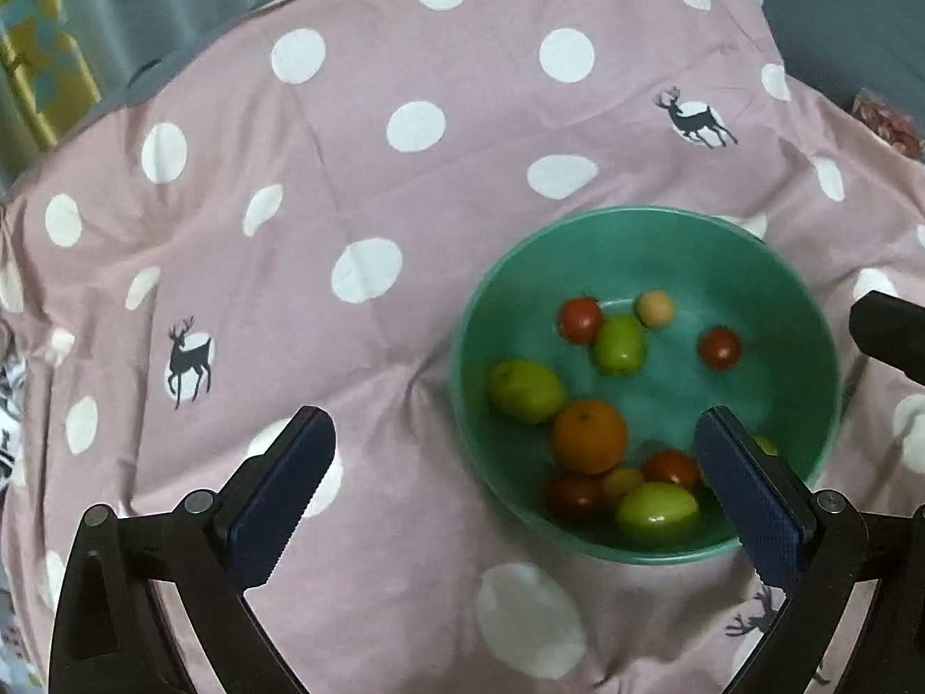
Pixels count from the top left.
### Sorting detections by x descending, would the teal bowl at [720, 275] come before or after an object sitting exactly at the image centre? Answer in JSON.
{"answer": "before"}

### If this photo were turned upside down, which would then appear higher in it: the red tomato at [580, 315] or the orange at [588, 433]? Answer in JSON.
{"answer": "the orange"}

